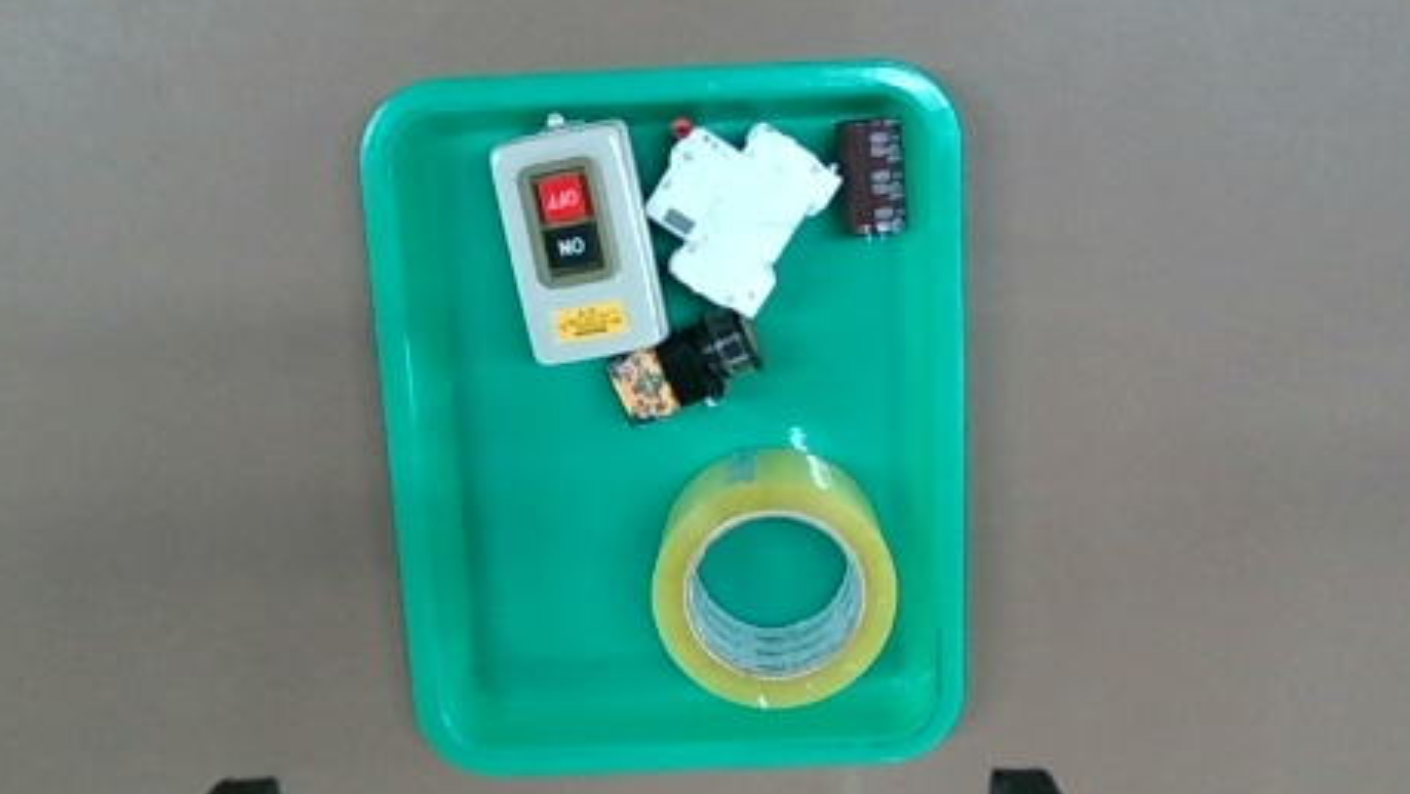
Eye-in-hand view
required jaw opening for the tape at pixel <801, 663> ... 10.8 cm
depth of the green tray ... 58.3 cm
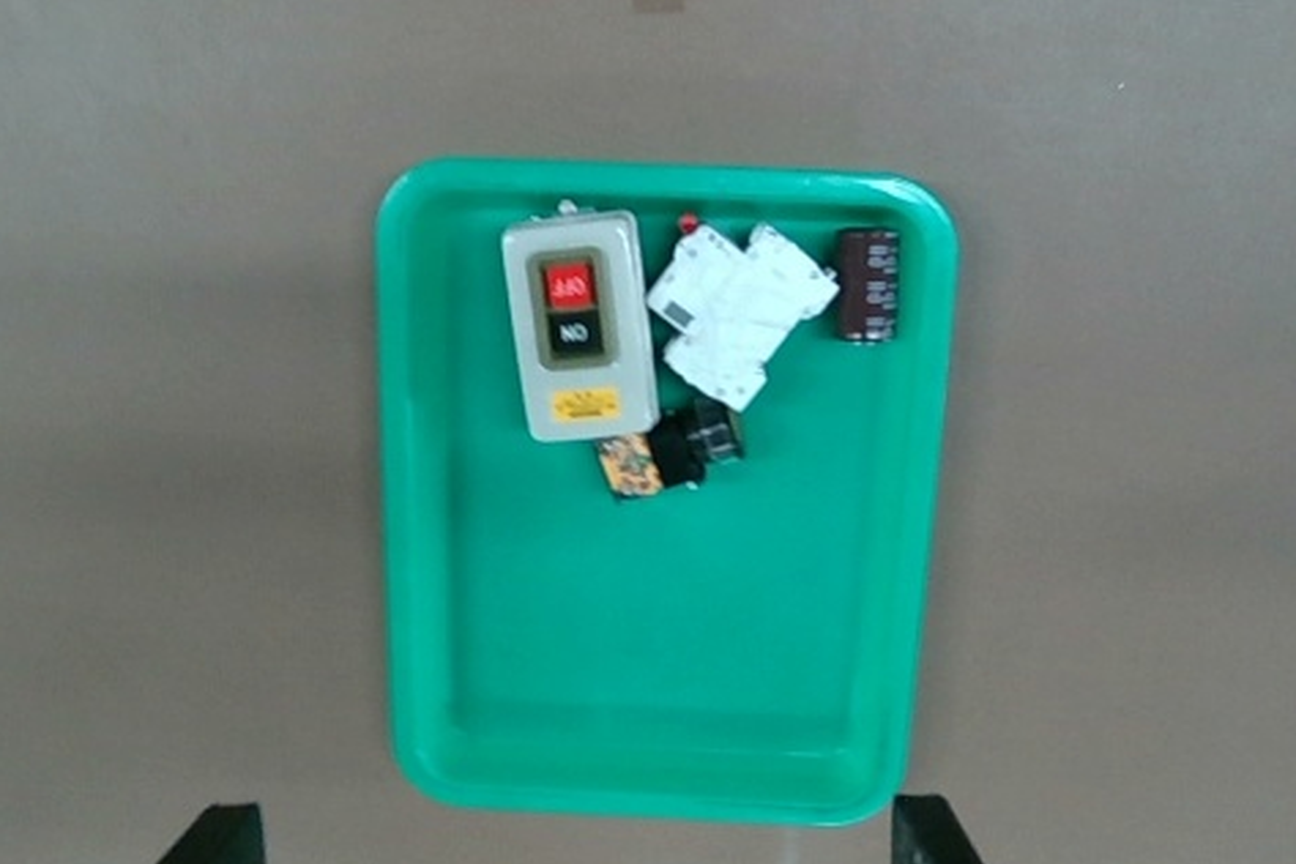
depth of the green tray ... 56.0 cm
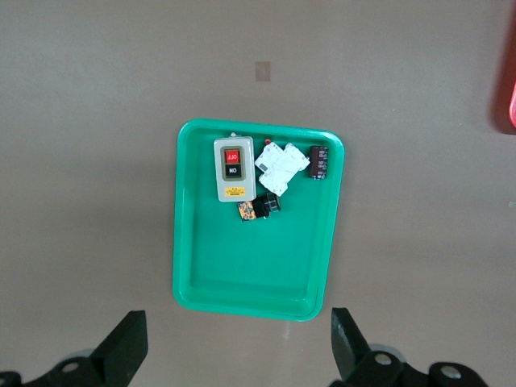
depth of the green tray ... 56.3 cm
